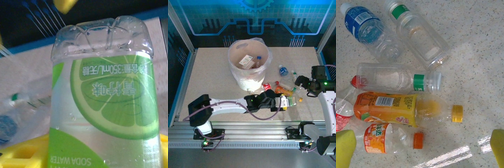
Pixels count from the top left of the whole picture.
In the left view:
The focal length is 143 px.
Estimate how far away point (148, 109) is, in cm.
6.2
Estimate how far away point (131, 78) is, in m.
0.06
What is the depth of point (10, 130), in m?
0.33
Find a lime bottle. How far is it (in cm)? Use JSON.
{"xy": [103, 109], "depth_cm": 6.1}
